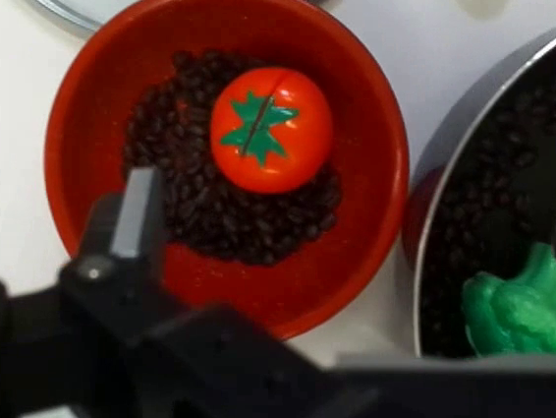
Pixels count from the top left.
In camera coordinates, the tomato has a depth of 12.7 in.
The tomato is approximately 2.2 in in width.
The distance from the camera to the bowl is 13.9 in.
